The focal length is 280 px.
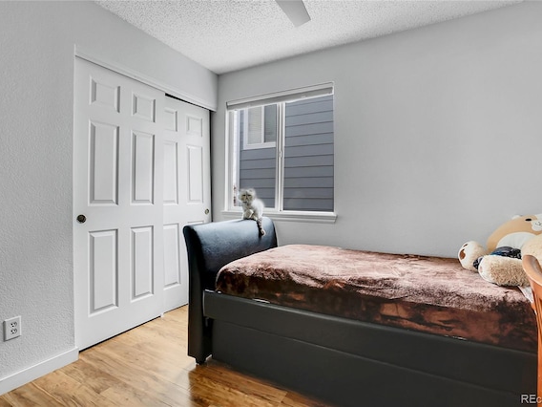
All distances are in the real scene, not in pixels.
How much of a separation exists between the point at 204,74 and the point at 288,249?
2120mm

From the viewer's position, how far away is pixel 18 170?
65.0 inches

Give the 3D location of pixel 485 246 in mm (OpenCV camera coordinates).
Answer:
(1566, 311, 2029)

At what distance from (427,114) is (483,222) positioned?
36.4 inches

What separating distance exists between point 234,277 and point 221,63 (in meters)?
2.28

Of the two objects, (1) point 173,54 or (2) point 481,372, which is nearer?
(2) point 481,372

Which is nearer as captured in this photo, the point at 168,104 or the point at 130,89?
the point at 130,89

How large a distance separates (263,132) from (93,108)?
5.82ft

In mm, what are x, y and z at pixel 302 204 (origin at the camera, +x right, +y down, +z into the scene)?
(333, 16, 3018)

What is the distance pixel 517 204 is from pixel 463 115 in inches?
29.7

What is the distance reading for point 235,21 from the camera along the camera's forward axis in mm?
2240

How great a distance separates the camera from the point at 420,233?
226 cm

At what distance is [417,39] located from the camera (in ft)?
7.46

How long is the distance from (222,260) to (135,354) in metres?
0.88

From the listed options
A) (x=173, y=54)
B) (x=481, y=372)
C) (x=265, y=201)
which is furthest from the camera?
(x=265, y=201)

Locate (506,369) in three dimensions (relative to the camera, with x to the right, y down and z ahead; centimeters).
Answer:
(90, 63, 106)

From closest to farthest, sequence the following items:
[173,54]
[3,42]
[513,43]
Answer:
[3,42]
[513,43]
[173,54]

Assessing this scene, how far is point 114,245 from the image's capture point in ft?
7.30

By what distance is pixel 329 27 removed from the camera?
2.30 meters

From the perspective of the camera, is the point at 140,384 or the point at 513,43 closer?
the point at 140,384

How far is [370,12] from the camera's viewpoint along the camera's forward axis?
2106 mm

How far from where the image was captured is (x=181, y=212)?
2.86 m

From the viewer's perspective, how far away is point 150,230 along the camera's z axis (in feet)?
8.15
